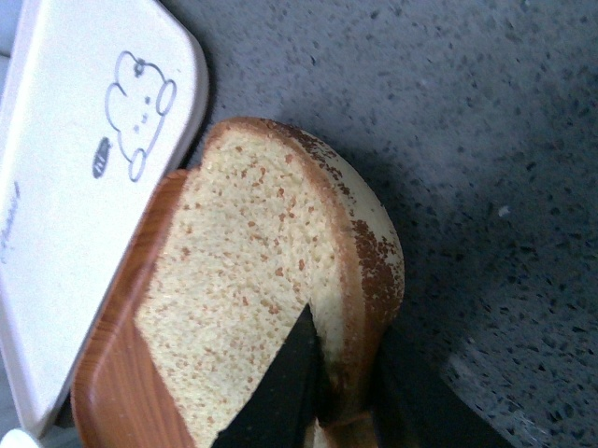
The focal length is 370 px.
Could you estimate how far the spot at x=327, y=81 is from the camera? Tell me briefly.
The spot at x=327, y=81 sits about 13.9cm away.
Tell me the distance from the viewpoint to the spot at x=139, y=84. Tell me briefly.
I'd say 22.0cm.
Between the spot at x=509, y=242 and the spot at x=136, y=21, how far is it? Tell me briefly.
That's roughly 23.3cm.
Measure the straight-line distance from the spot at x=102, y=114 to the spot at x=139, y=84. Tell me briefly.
Just about 5.2cm.
